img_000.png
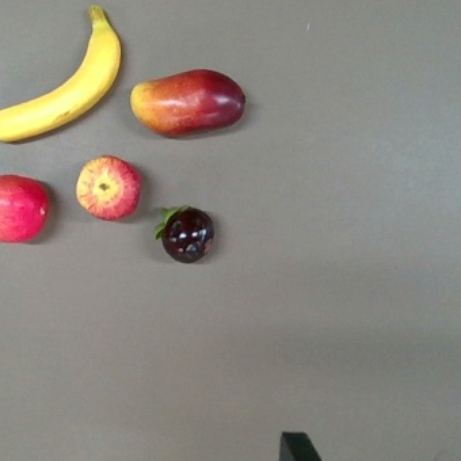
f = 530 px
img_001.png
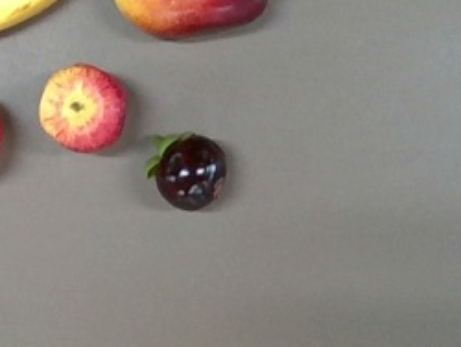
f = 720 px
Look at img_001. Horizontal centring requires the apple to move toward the right.
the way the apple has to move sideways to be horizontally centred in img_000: right.
